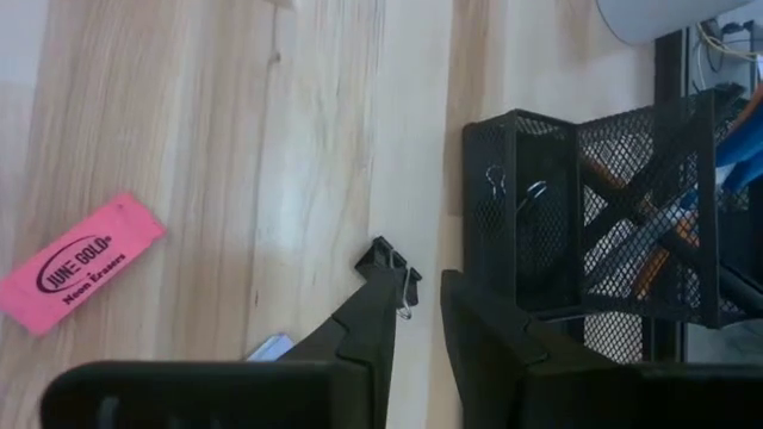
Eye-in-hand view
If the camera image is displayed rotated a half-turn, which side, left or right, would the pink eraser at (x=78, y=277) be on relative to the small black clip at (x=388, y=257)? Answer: right
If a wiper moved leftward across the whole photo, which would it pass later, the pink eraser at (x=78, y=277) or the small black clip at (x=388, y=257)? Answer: the pink eraser
